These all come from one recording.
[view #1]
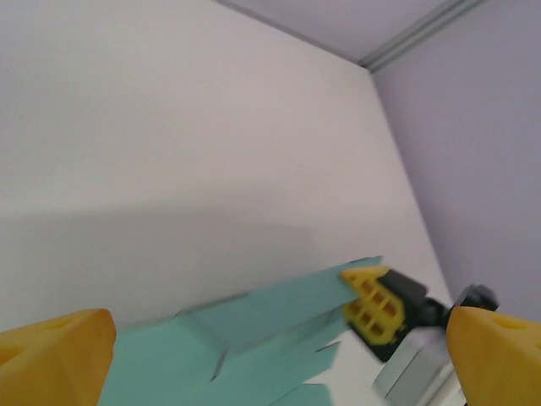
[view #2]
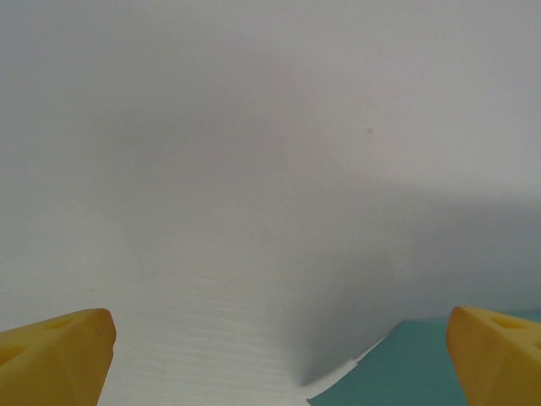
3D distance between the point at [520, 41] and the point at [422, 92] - 126 millimeters.
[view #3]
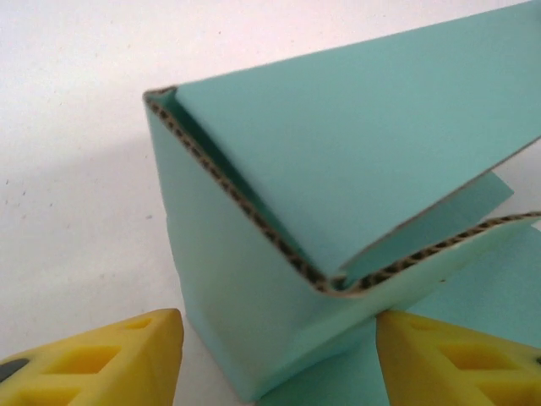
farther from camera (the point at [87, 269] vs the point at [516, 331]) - The point at [516, 331].
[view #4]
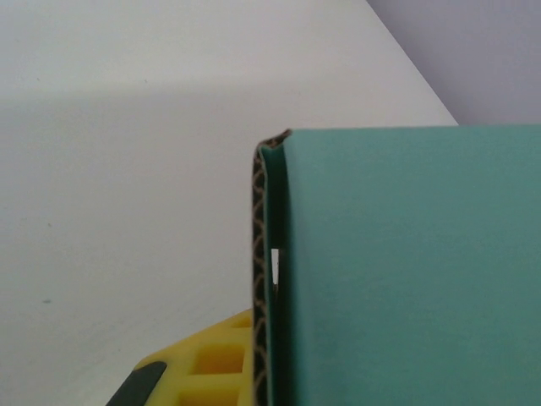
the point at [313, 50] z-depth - 388 millimeters.
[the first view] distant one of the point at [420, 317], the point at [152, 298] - The point at [152, 298].
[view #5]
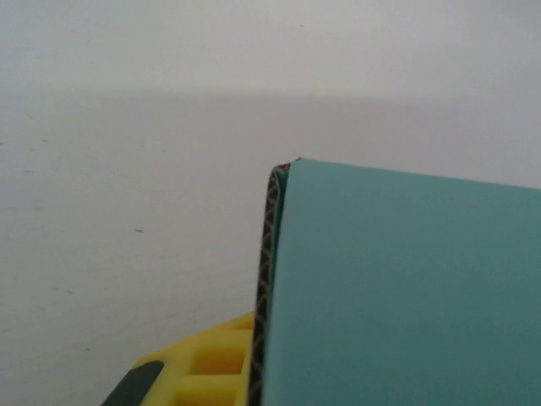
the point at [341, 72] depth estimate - 193 millimeters.
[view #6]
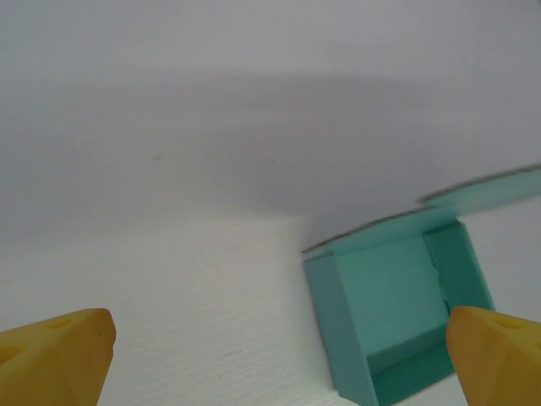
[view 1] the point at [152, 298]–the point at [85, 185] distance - 103 millimeters.
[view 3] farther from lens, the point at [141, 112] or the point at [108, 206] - The point at [141, 112].
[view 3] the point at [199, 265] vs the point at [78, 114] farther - The point at [78, 114].
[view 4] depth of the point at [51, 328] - 131 millimeters.
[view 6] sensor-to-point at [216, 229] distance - 242 millimeters.
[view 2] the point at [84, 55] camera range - 168 millimeters.
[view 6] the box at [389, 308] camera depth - 286 millimeters.
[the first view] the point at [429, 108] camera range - 704 millimeters.
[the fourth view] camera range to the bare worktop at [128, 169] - 182 millimeters.
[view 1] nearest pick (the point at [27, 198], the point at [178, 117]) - The point at [27, 198].
